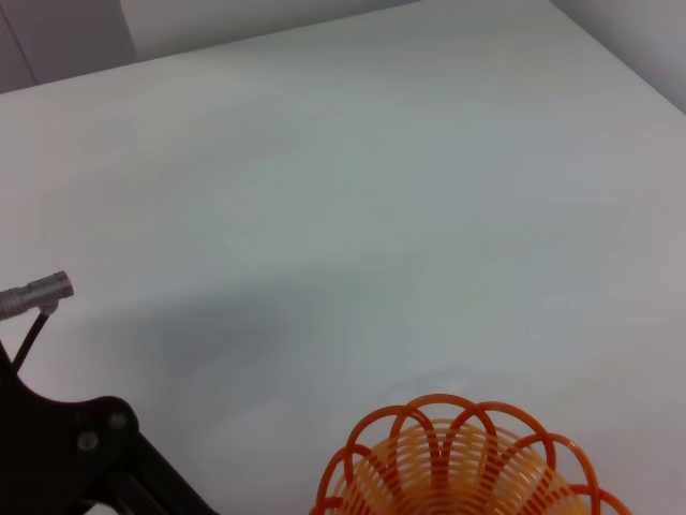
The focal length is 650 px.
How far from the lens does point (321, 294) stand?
39.4 cm

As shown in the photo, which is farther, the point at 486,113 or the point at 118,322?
the point at 486,113

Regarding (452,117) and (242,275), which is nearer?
(242,275)

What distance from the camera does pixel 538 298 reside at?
0.380m

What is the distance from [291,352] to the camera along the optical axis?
1.199 feet

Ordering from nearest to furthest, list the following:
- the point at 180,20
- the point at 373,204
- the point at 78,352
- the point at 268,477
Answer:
the point at 268,477, the point at 78,352, the point at 373,204, the point at 180,20

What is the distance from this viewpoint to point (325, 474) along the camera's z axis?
0.886 feet

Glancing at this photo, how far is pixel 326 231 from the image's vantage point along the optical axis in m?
0.432

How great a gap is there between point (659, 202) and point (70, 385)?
1.241 ft

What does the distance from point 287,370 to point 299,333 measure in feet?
0.086

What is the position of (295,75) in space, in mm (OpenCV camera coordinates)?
(-48, -162, 572)

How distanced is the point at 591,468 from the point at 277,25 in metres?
0.512

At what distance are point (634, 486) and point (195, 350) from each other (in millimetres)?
235

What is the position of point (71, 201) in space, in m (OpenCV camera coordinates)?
(-0.201, -0.042, 0.473)

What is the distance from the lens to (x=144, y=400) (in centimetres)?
35.1

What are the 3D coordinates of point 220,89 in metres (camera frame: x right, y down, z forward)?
(-0.112, -0.147, 0.564)

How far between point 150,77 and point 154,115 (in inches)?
2.48

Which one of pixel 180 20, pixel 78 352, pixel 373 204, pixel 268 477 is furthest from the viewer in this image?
pixel 180 20

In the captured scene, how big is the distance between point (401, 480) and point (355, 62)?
398 millimetres

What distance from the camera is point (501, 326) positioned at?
1.205 ft

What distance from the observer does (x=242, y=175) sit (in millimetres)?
479

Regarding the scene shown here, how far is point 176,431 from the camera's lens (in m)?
0.336
